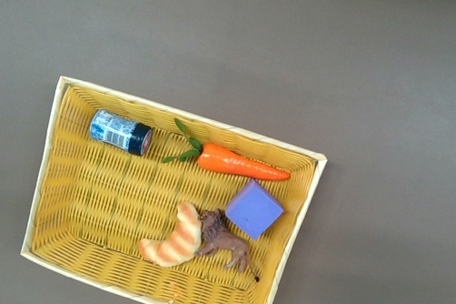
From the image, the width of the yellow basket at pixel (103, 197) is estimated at 36.5 cm.
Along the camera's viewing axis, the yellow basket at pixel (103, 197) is 56.8 cm out.
